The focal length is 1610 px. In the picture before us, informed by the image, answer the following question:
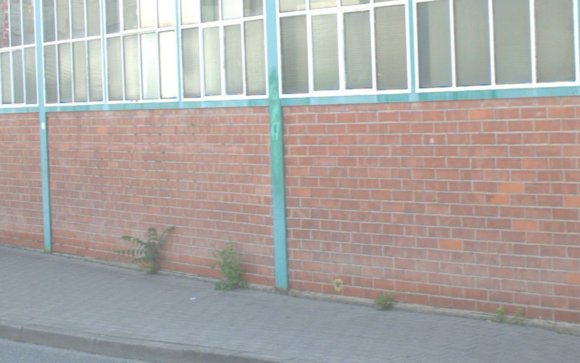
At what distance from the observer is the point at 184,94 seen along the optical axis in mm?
16206

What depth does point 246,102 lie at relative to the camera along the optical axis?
13.5 metres

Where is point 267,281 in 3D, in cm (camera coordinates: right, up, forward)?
(-19, -82, 1338)

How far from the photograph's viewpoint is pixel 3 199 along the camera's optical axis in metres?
18.9

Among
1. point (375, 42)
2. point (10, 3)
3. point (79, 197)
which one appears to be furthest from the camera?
point (10, 3)

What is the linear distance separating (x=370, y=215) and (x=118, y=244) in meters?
4.46

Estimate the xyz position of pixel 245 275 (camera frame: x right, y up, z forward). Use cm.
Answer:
(-38, -78, 1358)

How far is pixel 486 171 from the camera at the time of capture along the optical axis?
438 inches

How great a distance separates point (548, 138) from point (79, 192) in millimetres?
7348

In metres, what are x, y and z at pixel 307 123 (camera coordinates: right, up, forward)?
(0.14, 0.46, 12.72)

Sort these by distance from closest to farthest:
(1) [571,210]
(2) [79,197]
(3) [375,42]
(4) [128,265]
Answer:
(1) [571,210] → (3) [375,42] → (4) [128,265] → (2) [79,197]

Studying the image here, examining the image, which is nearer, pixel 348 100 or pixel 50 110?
pixel 348 100

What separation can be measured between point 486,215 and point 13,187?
28.6 ft

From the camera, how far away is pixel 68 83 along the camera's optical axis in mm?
16759

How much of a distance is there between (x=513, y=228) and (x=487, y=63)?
4.97 feet

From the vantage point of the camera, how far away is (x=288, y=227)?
12989 mm

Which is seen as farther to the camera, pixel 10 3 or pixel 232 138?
pixel 10 3

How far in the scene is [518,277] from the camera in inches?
431

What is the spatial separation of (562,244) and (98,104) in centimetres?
691

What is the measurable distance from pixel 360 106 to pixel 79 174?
537 centimetres

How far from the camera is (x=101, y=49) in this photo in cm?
1612

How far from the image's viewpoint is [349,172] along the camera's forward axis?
12.3m
